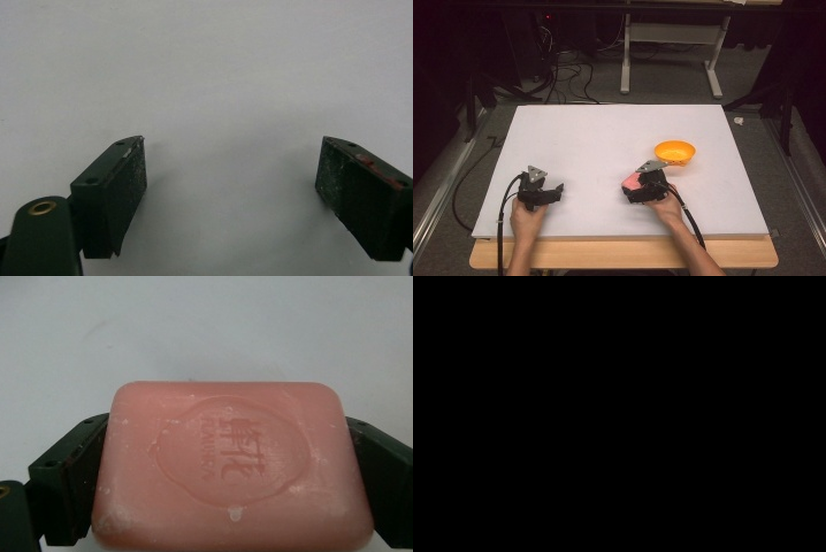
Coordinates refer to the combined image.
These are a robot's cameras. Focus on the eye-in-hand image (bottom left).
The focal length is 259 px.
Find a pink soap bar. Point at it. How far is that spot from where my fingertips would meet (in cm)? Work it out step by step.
Where the fingertips would meet: at (219, 433), depth ≈ 11.2 cm
Pink soap bar: at (233, 466), depth ≈ 7.0 cm
Ahead = object depth - fingertip depth = 7.0 - 11.2 = -4.2 cm
Right of the fingertips ≈ 0.0 cm
Down from the fingertips ≈ 0.7 cm
Straight-line distance = √(ahead² + right² + down²) = √((-4.2)² + 0.0² + 0.7²) = 4.3 cm
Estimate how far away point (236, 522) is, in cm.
6.4
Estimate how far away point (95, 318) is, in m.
0.159
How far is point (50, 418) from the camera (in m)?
0.125
